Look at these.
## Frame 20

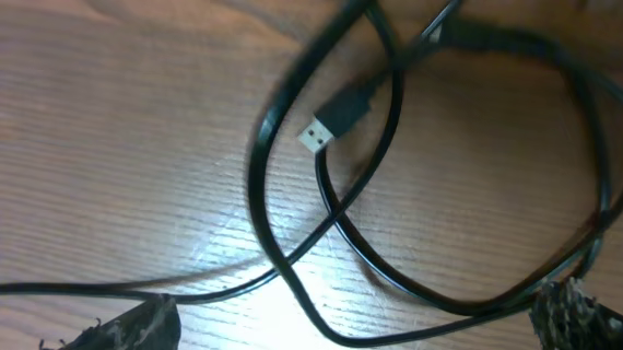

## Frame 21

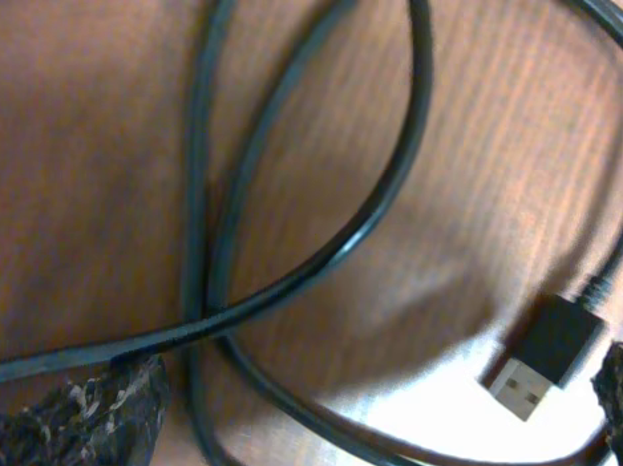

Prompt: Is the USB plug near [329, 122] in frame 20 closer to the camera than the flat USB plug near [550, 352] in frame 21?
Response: nope

